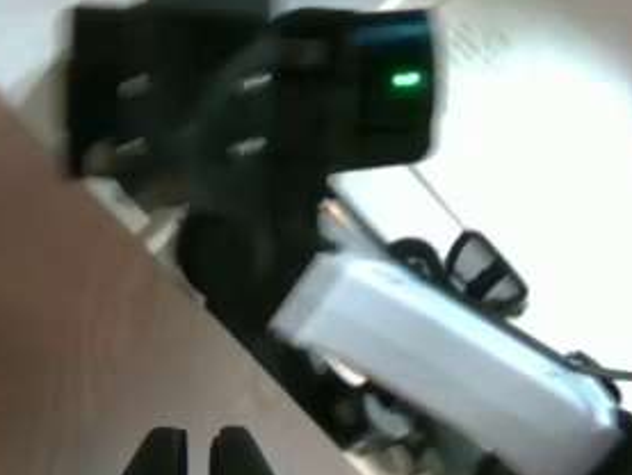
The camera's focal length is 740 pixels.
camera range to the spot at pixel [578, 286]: 350 cm.
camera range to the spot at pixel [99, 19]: 26 cm.
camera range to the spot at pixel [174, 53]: 23 cm.
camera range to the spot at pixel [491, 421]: 40 cm.
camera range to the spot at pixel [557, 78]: 335 cm.
